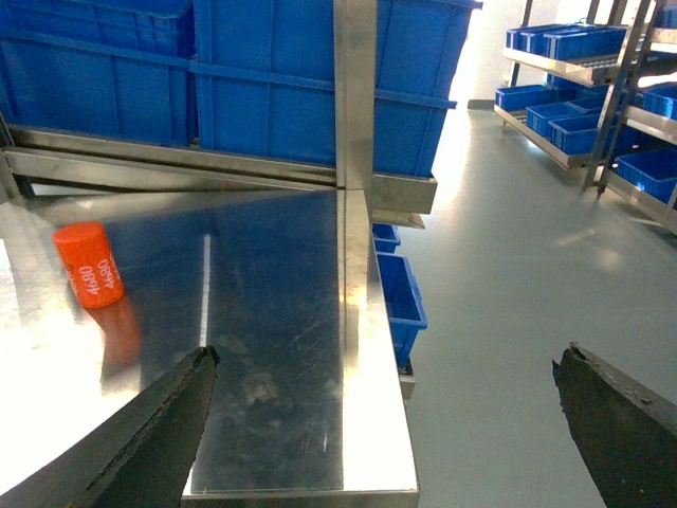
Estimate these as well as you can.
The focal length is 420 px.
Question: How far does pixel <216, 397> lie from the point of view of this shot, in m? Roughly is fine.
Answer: around 0.36 m

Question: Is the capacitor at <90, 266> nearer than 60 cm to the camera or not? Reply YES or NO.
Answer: YES

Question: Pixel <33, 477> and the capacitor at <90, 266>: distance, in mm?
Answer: around 432 mm

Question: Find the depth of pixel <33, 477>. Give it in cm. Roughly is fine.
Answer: around 7 cm

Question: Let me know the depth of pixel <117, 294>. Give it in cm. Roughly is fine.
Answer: around 47 cm

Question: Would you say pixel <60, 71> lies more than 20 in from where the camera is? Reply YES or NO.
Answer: YES

